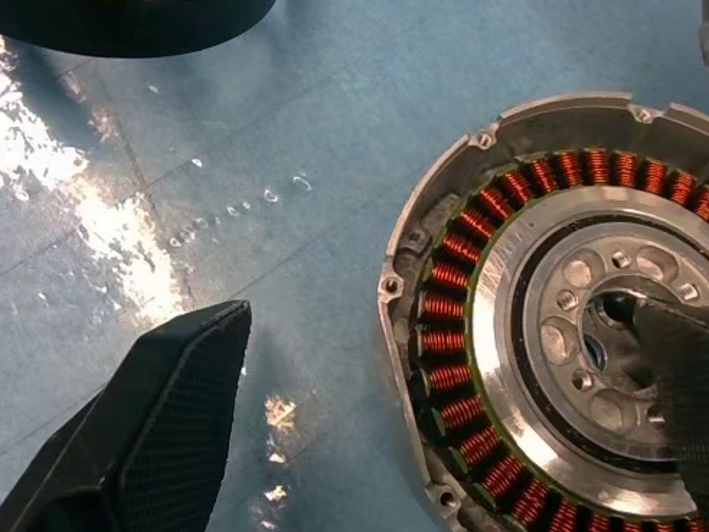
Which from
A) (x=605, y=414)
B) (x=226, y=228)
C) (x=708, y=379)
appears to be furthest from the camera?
(x=226, y=228)

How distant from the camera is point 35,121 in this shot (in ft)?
0.45

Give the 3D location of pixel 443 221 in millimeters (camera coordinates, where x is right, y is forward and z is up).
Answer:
(18, 116, 9)

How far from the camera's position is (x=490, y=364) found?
10.3 cm

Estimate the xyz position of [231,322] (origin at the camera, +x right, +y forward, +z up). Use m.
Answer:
(-0.020, 0.093, -0.009)

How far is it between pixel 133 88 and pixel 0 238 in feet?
0.15

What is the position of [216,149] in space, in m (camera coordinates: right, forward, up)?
(-0.033, 0.140, 0.028)

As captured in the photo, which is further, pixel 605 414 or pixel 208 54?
pixel 208 54

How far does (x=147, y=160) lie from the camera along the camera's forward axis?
13.6cm

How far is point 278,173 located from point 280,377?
0.05 meters

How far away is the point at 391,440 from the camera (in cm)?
12.2

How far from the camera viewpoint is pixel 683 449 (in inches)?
3.27

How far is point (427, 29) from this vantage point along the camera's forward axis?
6.50 inches

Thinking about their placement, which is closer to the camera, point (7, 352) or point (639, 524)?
point (639, 524)

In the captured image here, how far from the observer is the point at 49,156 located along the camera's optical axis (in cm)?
13.4

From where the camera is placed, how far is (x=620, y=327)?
0.353 ft

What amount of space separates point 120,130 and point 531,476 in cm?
11.8

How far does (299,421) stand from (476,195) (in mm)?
59

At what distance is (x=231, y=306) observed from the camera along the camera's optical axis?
0.10 m

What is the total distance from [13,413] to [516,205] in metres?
0.11

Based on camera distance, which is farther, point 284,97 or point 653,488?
point 284,97

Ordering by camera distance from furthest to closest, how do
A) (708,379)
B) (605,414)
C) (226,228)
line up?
(226,228), (605,414), (708,379)

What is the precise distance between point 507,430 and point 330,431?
0.04 meters
